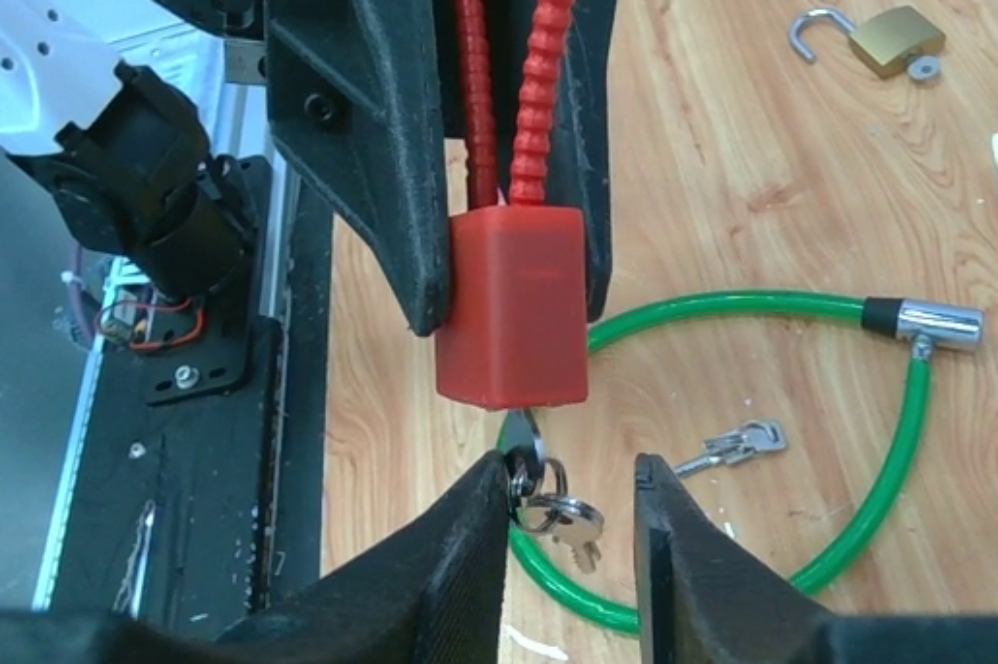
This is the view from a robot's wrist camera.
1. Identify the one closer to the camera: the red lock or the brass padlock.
The red lock is the nearer one.
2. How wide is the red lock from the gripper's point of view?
0.8 inches, roughly.
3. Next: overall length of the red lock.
Around 1.2 inches long.
